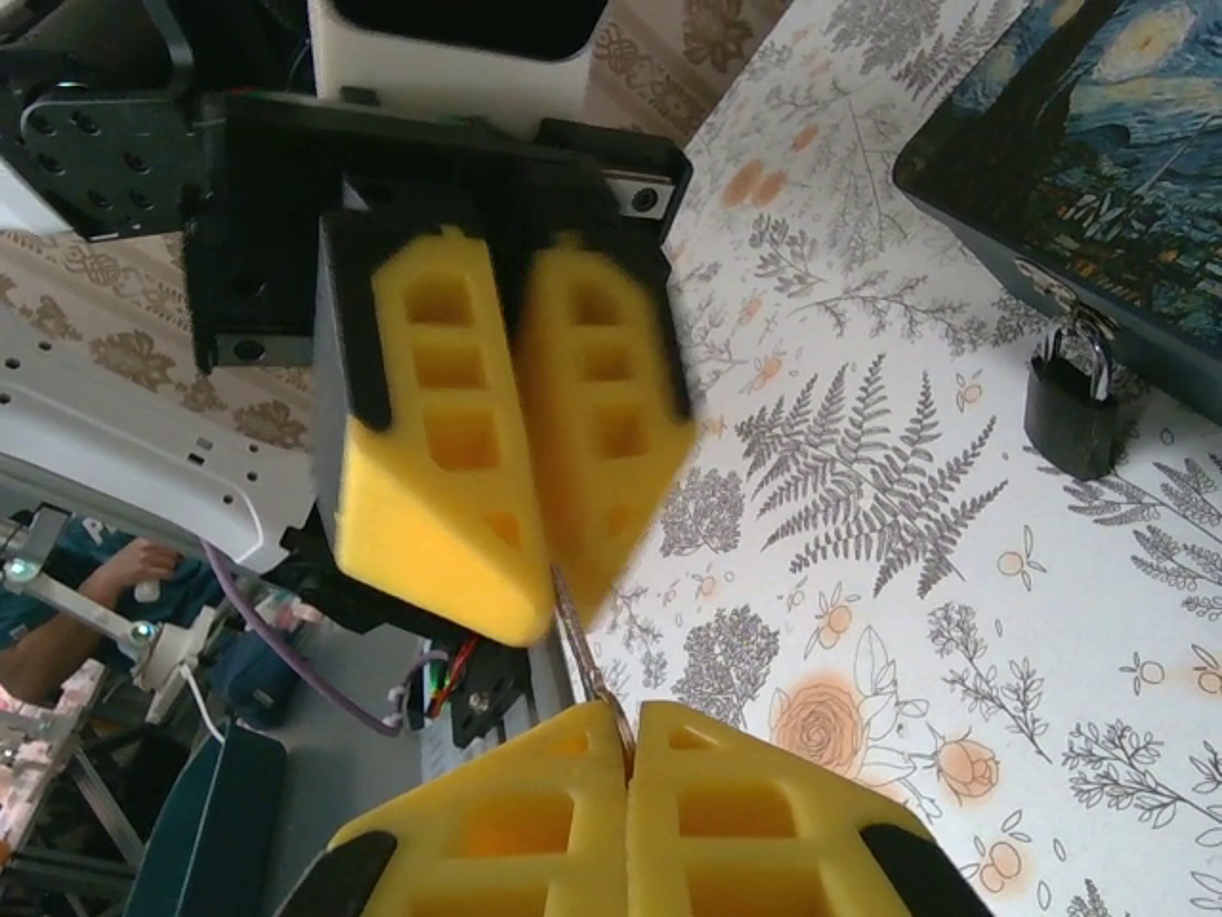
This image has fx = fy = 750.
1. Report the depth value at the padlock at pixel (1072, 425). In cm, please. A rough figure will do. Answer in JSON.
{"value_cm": 22}
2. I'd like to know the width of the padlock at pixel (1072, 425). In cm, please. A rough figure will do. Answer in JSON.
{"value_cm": 3}
